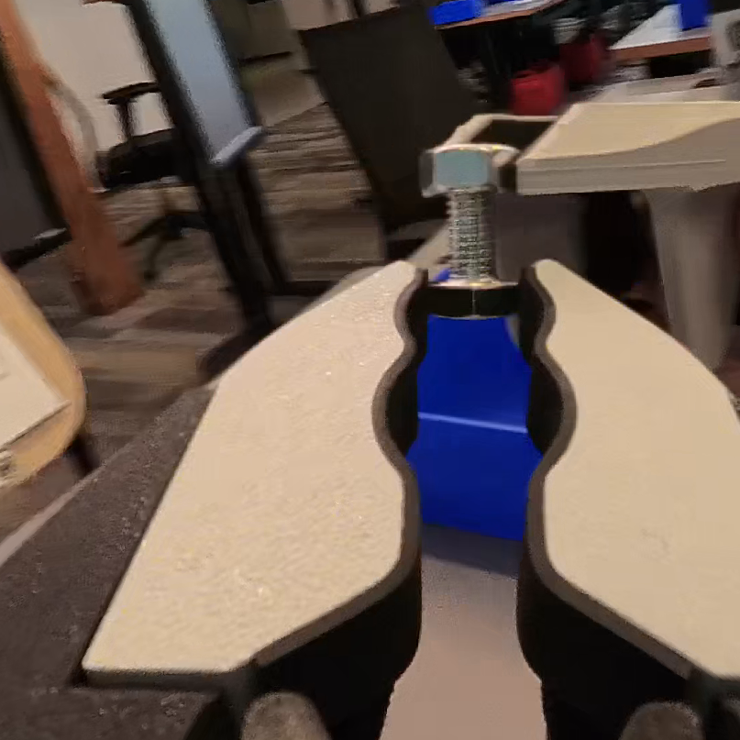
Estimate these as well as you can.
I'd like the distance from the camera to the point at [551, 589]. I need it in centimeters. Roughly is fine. Approximately 7 cm.
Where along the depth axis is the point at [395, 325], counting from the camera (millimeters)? Approximately 108 mm.
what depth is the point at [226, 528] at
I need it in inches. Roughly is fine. Approximately 3 in.
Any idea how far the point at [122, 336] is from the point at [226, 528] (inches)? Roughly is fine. Approximately 122 in.
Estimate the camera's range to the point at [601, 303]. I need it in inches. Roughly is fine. Approximately 4 in.
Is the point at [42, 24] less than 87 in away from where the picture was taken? No.
